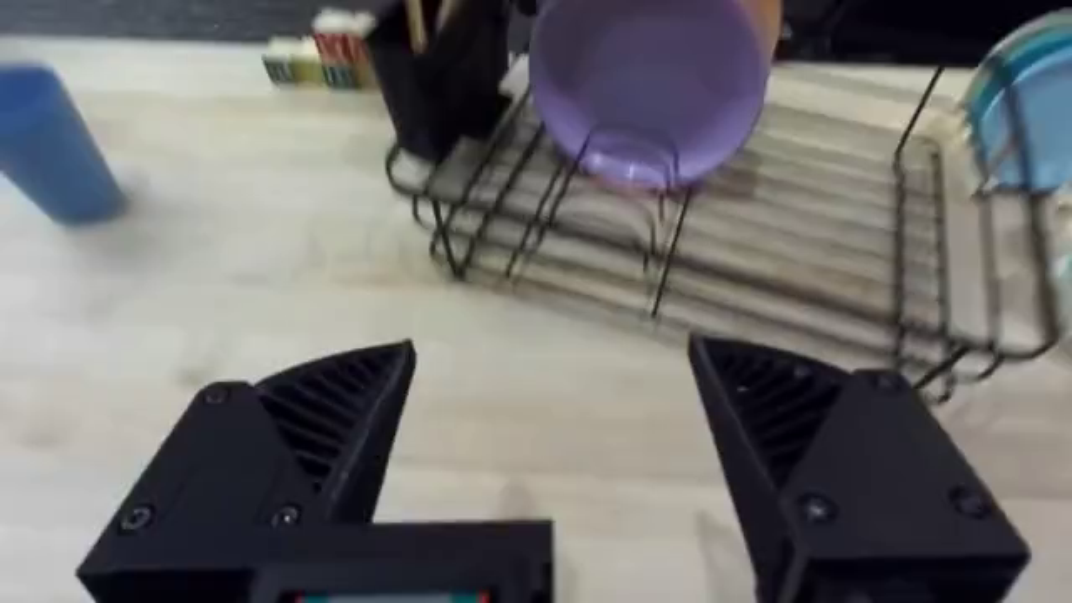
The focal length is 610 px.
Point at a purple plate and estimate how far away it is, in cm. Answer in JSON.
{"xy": [649, 67], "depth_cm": 46.0}
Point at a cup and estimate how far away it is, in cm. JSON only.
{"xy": [54, 164], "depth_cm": 45.0}
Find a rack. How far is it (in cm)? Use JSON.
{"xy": [843, 253], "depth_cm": 48.2}
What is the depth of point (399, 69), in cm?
42.5
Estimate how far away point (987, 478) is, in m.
0.376
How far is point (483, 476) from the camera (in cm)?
37.5
